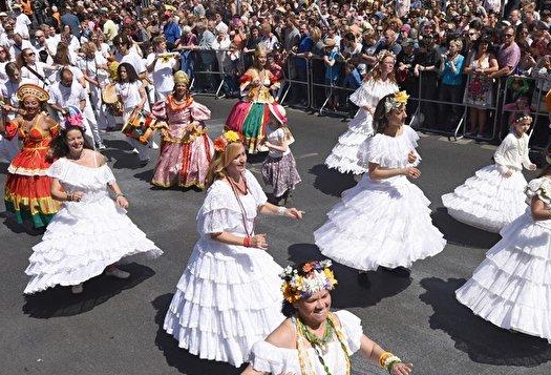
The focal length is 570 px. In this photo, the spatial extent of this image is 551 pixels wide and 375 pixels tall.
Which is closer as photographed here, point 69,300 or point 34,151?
point 69,300

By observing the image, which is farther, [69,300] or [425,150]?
[425,150]

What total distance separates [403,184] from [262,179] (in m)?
4.07

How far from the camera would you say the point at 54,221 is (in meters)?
6.36

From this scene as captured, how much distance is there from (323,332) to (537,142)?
9403mm

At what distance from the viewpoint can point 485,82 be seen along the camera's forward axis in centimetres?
1143

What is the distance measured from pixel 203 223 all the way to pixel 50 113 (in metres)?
6.30

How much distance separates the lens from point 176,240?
26.4 feet

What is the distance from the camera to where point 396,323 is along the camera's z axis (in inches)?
232

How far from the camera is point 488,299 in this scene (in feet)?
17.9

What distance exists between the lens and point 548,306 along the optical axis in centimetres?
513

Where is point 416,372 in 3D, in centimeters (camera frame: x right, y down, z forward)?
(128, 169, 516)

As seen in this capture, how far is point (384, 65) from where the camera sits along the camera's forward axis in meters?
9.15

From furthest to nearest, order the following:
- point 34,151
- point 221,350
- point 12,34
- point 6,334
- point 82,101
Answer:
point 12,34 → point 82,101 → point 34,151 → point 6,334 → point 221,350

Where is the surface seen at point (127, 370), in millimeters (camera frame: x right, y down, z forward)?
(-1382, 1708, 5381)

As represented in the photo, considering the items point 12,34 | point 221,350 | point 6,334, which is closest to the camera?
point 221,350

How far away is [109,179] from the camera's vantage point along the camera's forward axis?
6431mm

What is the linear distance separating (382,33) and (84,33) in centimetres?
1302

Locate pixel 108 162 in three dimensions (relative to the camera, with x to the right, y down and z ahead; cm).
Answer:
(-334, -50, 1161)

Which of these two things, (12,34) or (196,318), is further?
(12,34)

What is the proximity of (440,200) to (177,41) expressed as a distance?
471 inches

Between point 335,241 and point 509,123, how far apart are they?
22.3 ft

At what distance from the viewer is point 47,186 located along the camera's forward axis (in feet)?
26.6
